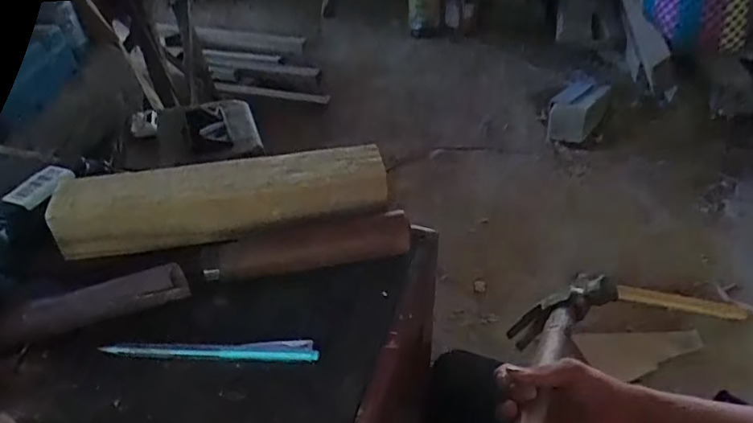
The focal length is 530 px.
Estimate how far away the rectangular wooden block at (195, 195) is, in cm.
41.4
